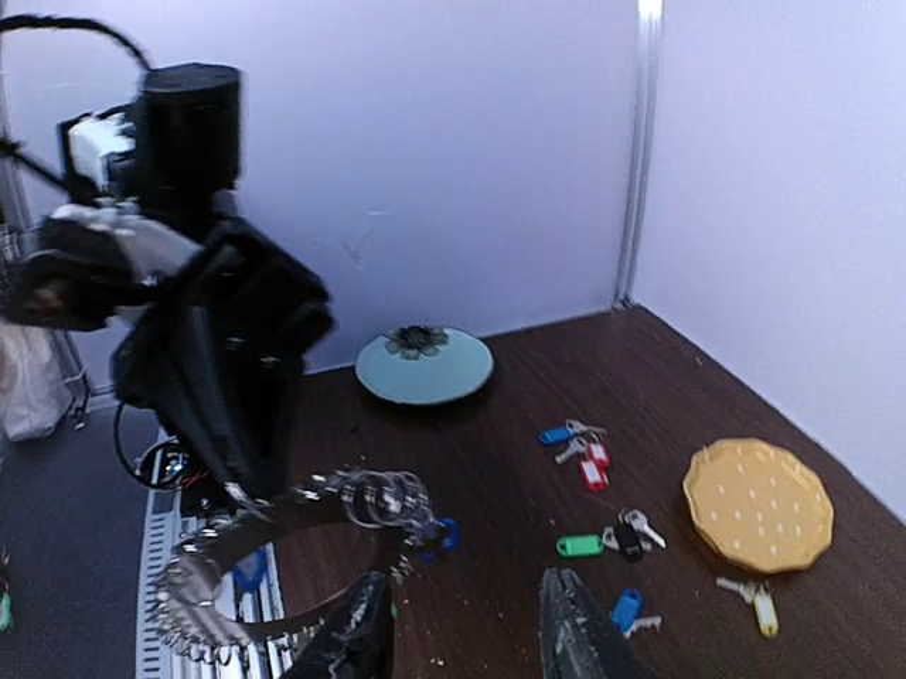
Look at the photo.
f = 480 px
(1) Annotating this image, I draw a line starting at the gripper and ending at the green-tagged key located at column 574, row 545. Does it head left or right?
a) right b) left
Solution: a)
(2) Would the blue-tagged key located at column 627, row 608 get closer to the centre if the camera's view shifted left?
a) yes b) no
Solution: b)
